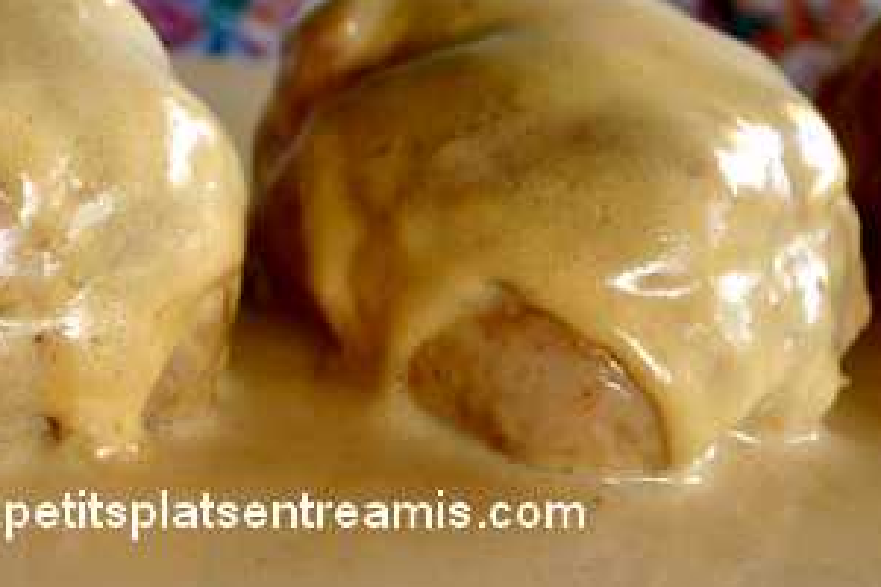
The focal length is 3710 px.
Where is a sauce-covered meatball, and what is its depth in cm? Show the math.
Location: (562, 212)
Edge pixels: (280, 89), (850, 341)
Apparent span = sqrt((850 - 280)**2 + (341 - 89)**2) = 623 px
Physical span ~ 6.2 cm
Distance = focal length * physical span / apparent span = 3710 * 6.2 / 623 = 36.9 cm
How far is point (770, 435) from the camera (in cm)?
37.8
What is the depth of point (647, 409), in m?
0.365
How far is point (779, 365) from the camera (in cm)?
37.0
